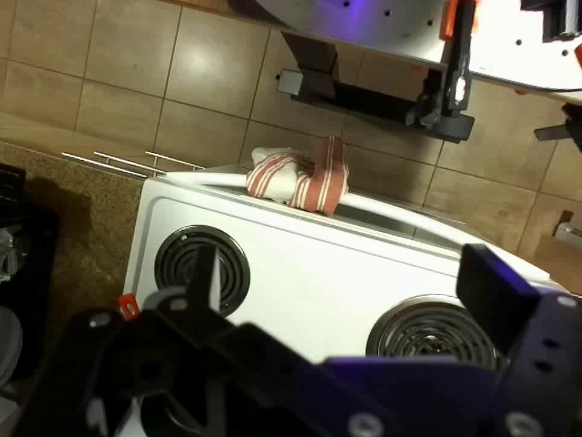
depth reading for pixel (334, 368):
9.7 cm
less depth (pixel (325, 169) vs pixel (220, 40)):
Pixel (325, 169)
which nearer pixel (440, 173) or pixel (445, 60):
Pixel (445, 60)
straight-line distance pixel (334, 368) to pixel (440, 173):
162.2 cm
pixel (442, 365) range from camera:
9.7 cm
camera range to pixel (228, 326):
9.9 cm
